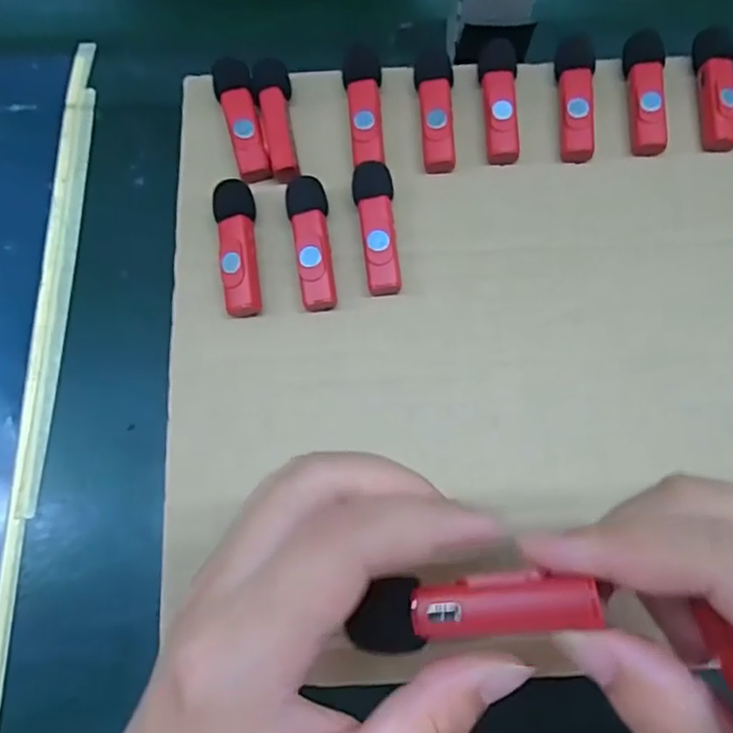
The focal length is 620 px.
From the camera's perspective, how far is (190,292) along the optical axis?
11.71 inches

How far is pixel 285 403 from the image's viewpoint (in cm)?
28.5

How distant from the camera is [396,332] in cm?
29.1

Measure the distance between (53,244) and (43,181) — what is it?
0.041 meters

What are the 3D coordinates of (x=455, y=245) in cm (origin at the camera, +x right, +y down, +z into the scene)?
(4.3, -5.9, 30.4)

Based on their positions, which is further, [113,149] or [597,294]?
[113,149]

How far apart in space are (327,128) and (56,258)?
0.555ft

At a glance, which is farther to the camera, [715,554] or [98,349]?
[98,349]

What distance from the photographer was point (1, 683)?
0.966 feet

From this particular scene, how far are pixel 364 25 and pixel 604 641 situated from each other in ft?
1.242

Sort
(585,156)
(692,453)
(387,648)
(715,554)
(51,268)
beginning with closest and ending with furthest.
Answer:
(715,554)
(387,648)
(692,453)
(585,156)
(51,268)

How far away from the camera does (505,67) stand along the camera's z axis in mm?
317

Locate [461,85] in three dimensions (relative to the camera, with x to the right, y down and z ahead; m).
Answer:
(0.049, -0.145, 0.323)

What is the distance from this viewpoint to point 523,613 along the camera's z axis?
0.493 feet

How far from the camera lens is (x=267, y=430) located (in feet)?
0.926

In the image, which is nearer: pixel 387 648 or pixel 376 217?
pixel 387 648

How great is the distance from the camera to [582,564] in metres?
0.145

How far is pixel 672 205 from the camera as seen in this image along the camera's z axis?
0.315 meters

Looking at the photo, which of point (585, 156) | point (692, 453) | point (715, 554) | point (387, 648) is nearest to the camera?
point (715, 554)

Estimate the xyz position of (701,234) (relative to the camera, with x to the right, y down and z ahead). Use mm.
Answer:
(168, -66, 313)

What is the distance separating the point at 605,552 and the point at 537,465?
13.3cm

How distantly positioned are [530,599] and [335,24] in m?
0.372

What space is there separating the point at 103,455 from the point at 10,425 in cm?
5.1
